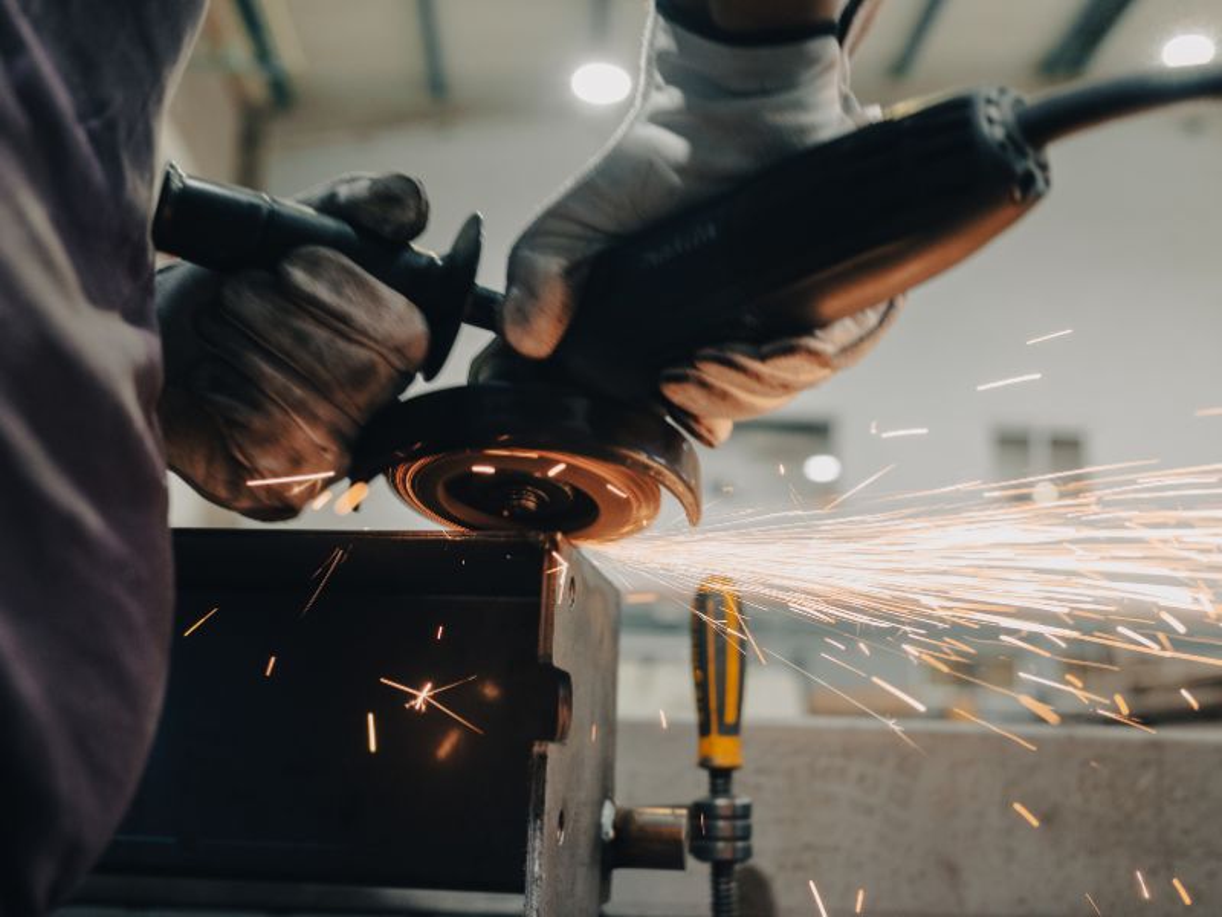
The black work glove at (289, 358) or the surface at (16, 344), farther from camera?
The black work glove at (289, 358).
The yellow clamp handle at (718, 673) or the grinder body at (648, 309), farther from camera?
The yellow clamp handle.
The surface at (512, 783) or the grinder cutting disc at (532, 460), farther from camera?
The surface at (512, 783).
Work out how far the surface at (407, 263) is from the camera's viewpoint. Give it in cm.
Approximately 62.8 cm.
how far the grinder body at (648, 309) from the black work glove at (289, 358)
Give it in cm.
Approximately 15.2 cm.
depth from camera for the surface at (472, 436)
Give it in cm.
Approximately 57.8 cm.
